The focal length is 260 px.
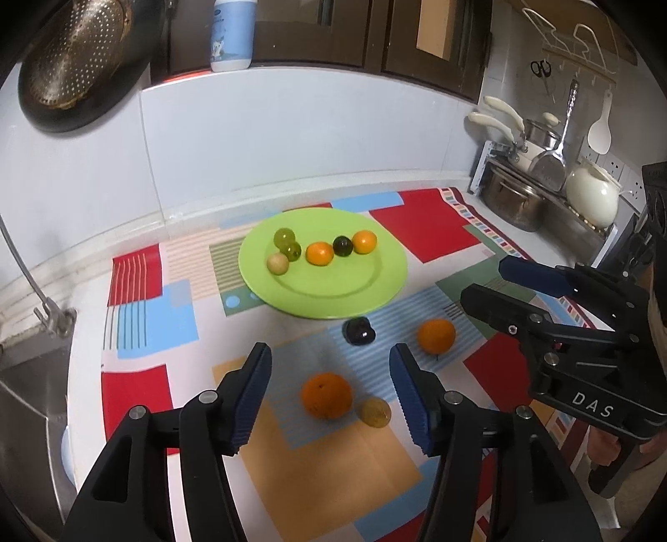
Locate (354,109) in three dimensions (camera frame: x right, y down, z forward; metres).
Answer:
(0.039, -0.283, 0.349)

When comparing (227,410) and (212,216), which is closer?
(227,410)

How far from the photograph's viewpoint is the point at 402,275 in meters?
0.312

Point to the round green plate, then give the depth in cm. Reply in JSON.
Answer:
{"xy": [334, 288], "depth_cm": 30.8}

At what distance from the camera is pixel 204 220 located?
1.143ft

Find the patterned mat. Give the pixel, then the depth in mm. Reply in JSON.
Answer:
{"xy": [138, 317], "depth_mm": 247}

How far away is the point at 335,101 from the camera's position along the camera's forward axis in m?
0.326

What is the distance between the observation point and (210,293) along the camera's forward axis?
29.0 cm

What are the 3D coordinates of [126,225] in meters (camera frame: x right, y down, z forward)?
(-0.309, -0.088, 0.291)

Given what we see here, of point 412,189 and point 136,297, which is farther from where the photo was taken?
point 412,189

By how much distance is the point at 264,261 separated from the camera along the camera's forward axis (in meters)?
0.318

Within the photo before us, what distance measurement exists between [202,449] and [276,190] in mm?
394

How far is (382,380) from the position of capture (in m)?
0.233

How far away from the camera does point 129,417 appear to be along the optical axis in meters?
0.057

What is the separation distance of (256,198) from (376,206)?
0.719 ft

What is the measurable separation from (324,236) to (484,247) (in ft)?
0.998

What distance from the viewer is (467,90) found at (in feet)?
1.515

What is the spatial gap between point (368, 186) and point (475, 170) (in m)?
0.399

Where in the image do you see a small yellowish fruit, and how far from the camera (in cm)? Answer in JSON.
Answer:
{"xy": [375, 412], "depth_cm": 18.8}

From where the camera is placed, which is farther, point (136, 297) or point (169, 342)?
point (136, 297)
